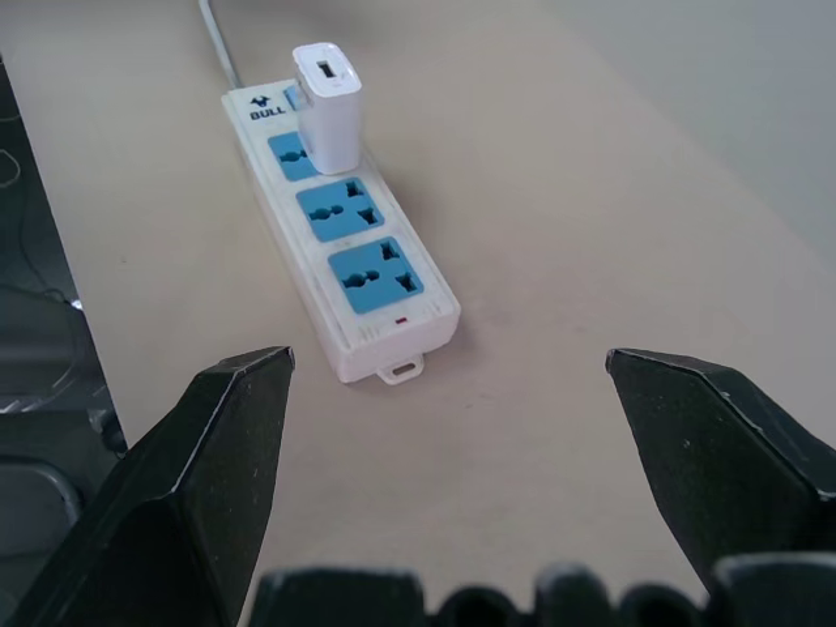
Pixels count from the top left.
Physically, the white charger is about 6 cm in length.
